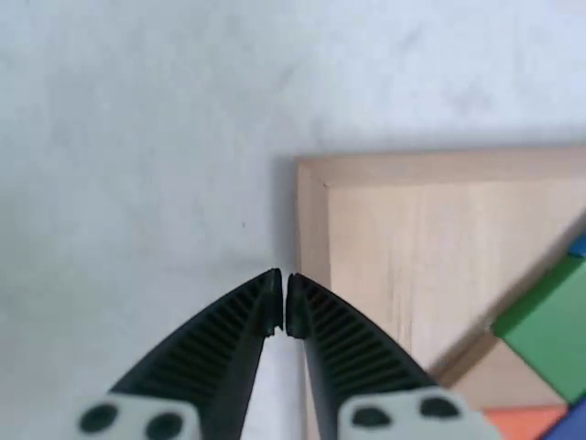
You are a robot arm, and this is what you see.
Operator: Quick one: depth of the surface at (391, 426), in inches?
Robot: It's 2.9 in away.
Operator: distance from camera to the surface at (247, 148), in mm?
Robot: About 143 mm from the camera.
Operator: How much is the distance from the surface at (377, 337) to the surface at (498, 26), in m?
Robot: It's about 0.116 m.
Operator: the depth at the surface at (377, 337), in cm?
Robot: Roughly 9.6 cm from the viewpoint.
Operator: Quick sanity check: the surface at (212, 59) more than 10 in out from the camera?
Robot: No.
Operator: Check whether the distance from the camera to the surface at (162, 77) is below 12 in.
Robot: Yes.
